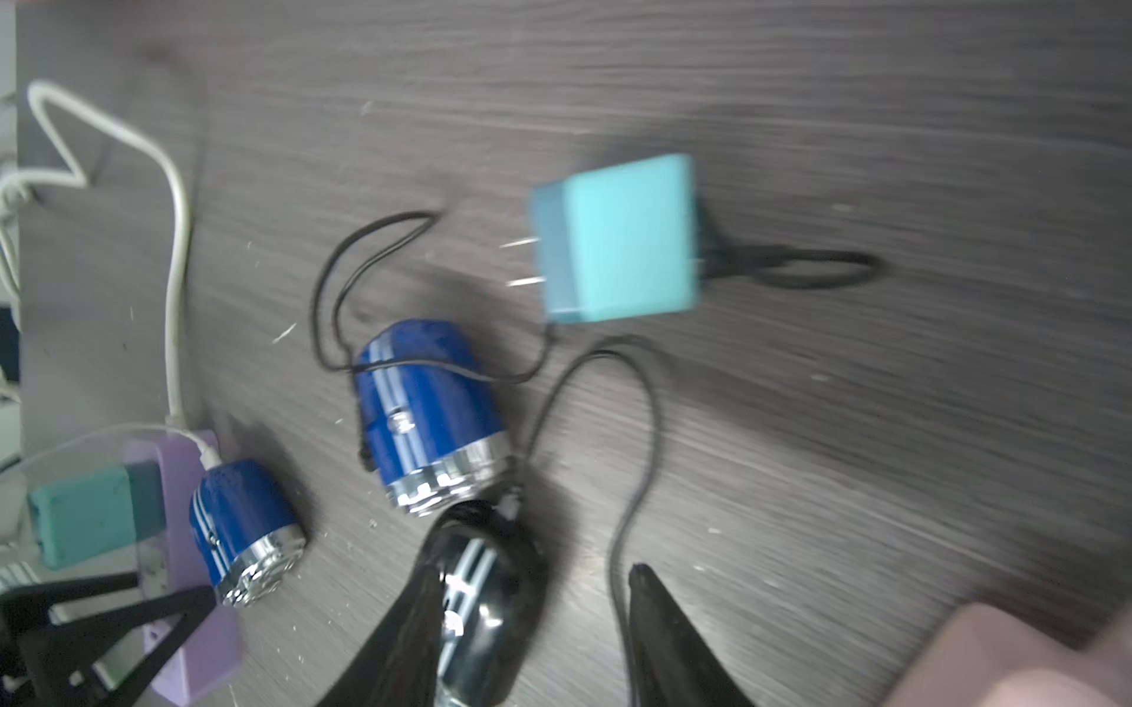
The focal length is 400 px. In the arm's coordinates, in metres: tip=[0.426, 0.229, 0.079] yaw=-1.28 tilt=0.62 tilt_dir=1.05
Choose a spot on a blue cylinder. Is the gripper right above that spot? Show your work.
Blue cylinder: at (249, 536)
Spot straight below the gripper: (621, 495)
Gap right in the picture: about -0.195 m
Gap up in the picture: about -0.046 m
Picture right, in the arm's axes = (cos(yaw), sin(yaw)) = (cos(-1.28), sin(-1.28)) = (0.287, -0.958)
Picture up, in the arm's axes = (-sin(yaw), cos(yaw)) = (0.958, 0.287)
Move = gap right * picture right + gap up * picture up = -0.195 * (0.287, -0.958) + (-0.046) * (0.958, 0.287) = (-0.100, 0.174) m
Target = tip + move = (0.426, 0.229) + (-0.100, 0.174) = (0.326, 0.403) m
Distance to move = sqrt((-0.100)^2 + 0.174^2) = 0.201 m
Lined up (within 0.02 m)? 0.201 >= 0.02, so no
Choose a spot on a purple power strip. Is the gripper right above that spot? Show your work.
Purple power strip: at (202, 666)
Spot straight below the gripper: (621, 495)
Gap right in the picture: about -0.261 m
Gap up in the picture: about -0.140 m
Picture right, in the arm's axes = (cos(yaw), sin(yaw)) = (cos(-1.28), sin(-1.28)) = (0.287, -0.958)
Picture up, in the arm's axes = (-sin(yaw), cos(yaw)) = (0.958, 0.287)
Move = gap right * picture right + gap up * picture up = -0.261 * (0.287, -0.958) + (-0.140) * (0.958, 0.287) = (-0.209, 0.210) m
Target = tip + move = (0.426, 0.229) + (-0.209, 0.210) = (0.217, 0.439) m
Distance to move = sqrt((-0.209)^2 + 0.210^2) = 0.296 m
Lined up (within 0.02 m)? 0.296 >= 0.02, so no
